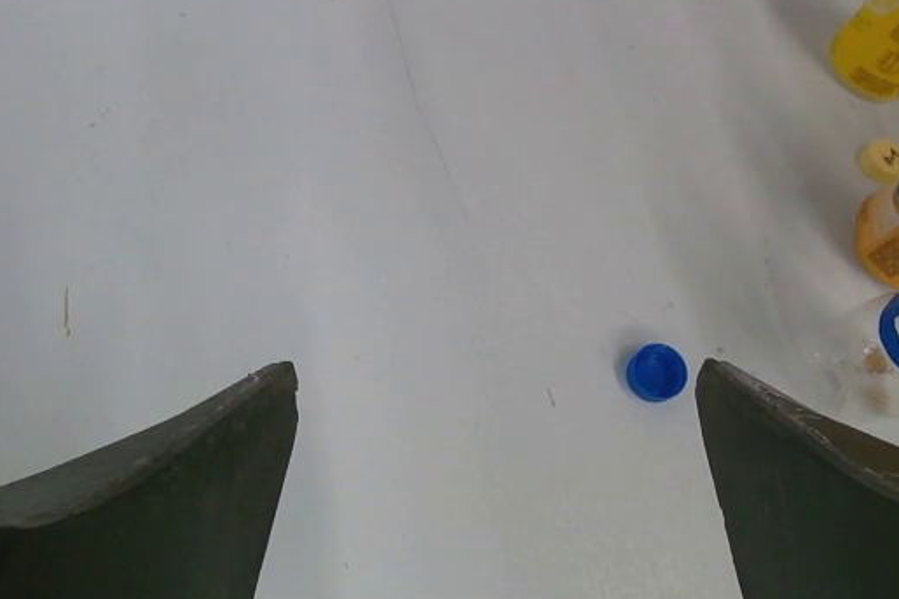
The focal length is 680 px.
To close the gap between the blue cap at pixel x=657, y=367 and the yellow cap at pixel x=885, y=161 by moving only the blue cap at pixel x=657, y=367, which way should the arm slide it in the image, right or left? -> Right
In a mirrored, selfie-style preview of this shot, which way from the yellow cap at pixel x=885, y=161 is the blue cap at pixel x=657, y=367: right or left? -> Right
